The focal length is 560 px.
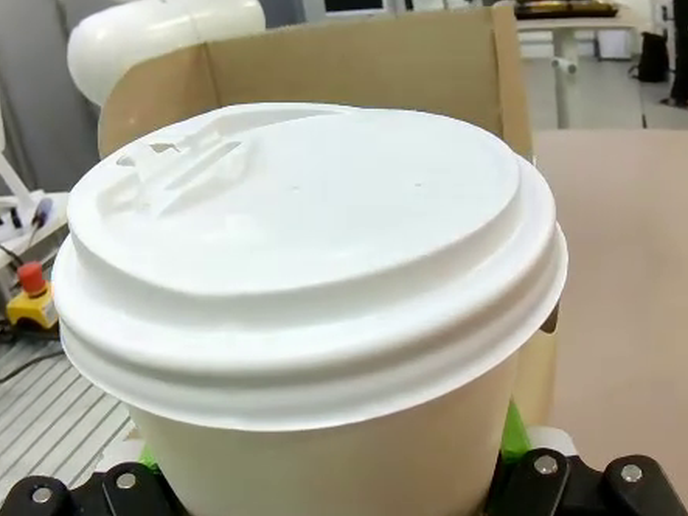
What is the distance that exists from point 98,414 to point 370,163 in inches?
22.77

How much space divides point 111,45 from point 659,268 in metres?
0.553

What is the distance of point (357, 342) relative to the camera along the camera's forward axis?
69 mm

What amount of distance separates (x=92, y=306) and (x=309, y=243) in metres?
0.034

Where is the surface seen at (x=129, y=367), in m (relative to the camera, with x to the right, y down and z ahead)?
(-0.029, 0.015, 0.073)

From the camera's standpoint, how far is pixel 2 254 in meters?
0.749

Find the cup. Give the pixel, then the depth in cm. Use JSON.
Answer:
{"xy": [311, 322], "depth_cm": 7.0}

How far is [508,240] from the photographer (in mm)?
82

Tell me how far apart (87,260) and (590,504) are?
0.339 ft

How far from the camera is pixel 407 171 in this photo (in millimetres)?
95

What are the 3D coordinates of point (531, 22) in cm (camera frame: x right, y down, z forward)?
(62.9, -76.5, 168.7)

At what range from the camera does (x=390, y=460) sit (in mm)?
81

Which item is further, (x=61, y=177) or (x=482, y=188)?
(x=61, y=177)

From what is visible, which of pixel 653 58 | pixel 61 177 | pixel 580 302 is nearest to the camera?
pixel 580 302

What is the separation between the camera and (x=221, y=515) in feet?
0.304

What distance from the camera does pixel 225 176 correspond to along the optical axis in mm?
101

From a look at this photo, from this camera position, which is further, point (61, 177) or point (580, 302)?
point (61, 177)

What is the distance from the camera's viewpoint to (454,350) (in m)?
0.073
